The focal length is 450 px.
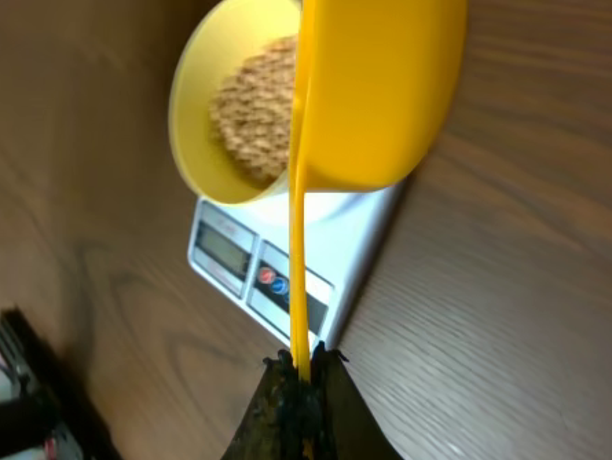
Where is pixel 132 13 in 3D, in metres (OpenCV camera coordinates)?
(-0.182, -0.227, 0.461)

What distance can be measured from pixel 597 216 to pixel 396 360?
0.134 meters

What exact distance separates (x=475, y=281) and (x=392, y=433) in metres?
0.109

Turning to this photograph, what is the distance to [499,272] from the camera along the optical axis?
0.241 metres

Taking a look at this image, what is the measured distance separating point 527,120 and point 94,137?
0.453 meters

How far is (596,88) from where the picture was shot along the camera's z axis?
0.710 ft

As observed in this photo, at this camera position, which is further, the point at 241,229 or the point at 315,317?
the point at 241,229

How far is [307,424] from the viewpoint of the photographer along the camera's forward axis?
78mm

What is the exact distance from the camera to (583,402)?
21.7 centimetres

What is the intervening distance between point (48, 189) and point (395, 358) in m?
0.516

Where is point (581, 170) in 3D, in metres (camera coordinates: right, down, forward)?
(0.133, -0.029, 0.220)

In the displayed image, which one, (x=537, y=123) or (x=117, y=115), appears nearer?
(x=537, y=123)

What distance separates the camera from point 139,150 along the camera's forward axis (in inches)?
17.75

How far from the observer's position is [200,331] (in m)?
0.390

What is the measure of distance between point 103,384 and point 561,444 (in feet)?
1.466

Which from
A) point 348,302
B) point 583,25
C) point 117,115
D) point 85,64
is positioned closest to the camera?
point 583,25

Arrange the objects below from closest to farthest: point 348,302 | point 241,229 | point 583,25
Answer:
point 583,25 → point 348,302 → point 241,229

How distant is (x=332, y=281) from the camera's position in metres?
0.280

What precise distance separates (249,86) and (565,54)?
0.175m

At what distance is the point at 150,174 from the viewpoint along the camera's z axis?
439 millimetres

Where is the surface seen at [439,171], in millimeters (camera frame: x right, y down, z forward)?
(77, -34, 262)

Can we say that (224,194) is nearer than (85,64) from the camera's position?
Yes

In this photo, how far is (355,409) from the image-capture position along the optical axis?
0.230 feet
